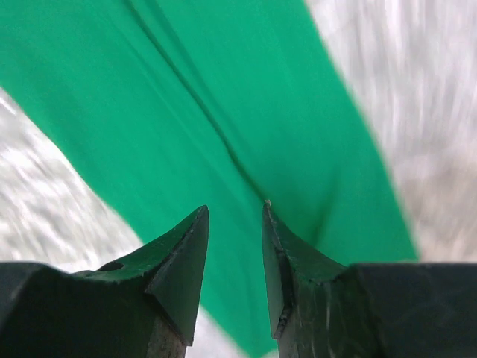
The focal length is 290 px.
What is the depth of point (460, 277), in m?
0.033
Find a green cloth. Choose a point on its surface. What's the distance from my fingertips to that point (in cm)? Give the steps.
Where the fingertips would meet: at (234, 214), depth ≈ 14.9 cm
Green cloth: at (181, 106), depth ≈ 20.8 cm
Ahead = object depth − fingertip depth = 20.8 − 14.9 = 5.9 cm
Right of the fingertips ≈ -4.0 cm
Down from the fingertips ≈ -6.9 cm
Straight-line distance = √(ahead² + right² + down²) = √(5.9² + (-4.0)² + (-6.9)²) = 9.9 cm
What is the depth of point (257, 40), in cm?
19.6
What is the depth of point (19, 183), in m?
0.223
